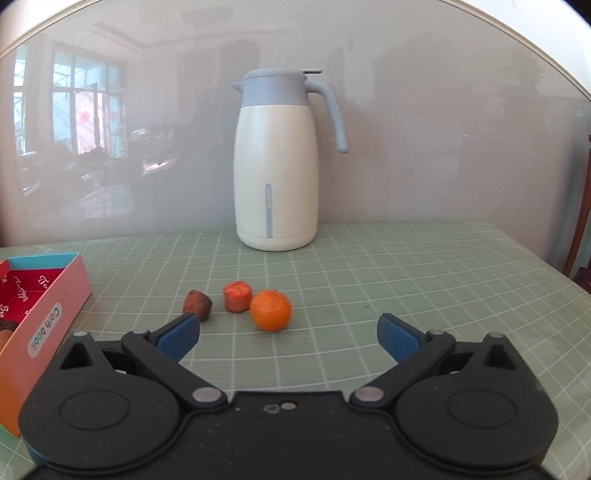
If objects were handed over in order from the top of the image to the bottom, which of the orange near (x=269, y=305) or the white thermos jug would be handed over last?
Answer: the orange
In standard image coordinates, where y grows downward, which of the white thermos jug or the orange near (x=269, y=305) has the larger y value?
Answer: the orange
